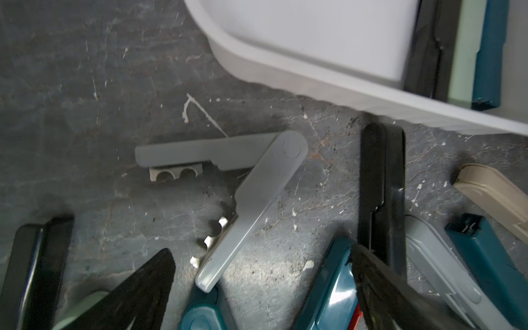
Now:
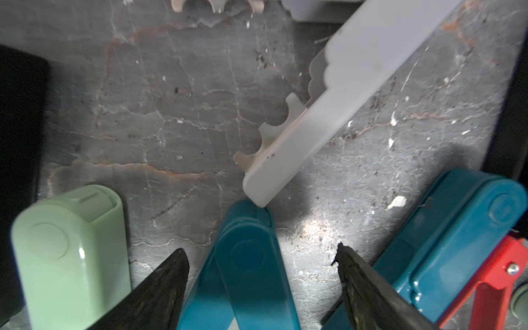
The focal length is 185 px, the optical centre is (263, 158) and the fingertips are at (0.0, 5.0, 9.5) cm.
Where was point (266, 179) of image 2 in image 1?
[209, 274]
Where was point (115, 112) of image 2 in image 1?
[114, 240]
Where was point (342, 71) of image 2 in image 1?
[245, 206]
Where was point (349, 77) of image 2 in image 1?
[249, 209]
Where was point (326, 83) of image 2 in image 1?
[237, 213]
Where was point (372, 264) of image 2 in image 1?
[299, 313]
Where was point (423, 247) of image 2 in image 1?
[319, 300]
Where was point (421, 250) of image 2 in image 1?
[318, 303]
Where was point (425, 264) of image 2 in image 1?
[321, 311]
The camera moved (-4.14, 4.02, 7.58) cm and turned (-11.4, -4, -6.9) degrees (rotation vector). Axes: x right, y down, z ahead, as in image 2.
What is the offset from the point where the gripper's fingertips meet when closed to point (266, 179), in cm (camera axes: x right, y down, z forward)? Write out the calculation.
In image 1: (209, 274)
Lens distortion: small
Without the rotation = (209, 274) rotated by (11.4, 4, 6.9) degrees = (217, 221)
Disparity in x = 217 − 266 = -49 px
Pixels from centre = 217 − 263 = -46 px
Depth = (focal length × move right − pixels from centre × move ahead) ÷ disparity = (185 × (-4.14) − (-46) × 7.58) ÷ (-49) = (-765.9 − (-348.68)) ÷ (-49) = -417.22 ÷ (-49) = 8.5 cm
Right of the camera = (x − centre x) × depth ÷ focal length = (266 − 263) × 8.5 ÷ 185 = 0.1 cm
Down from the camera = (y − centre y) × depth ÷ focal length = (179 − 158) × 8.5 ÷ 185 = 1.0 cm
From the fingertips = (right, down, depth) − fingertips = (0.1, 1.0, 8.5) − (0.0, 5.0, 9.5) = (0.1, -4.0, -1.0) cm
Between the fingers? no
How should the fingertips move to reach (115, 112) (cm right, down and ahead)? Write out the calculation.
In image 1: (114, 240)
Lens distortion: small, but non-square pixels can throw off triangulation
Depth by eye ≈ 9.9 cm
Right of the camera ≈ -8.0 cm
Down from the camera ≈ -2.3 cm
From the fingertips = (right, down, depth) − fingertips = (-8.0, -2.3, 9.9) − (0.0, 5.0, 9.5) = (-8.0, -7.3, 0.4) cm
Between the fingers? no
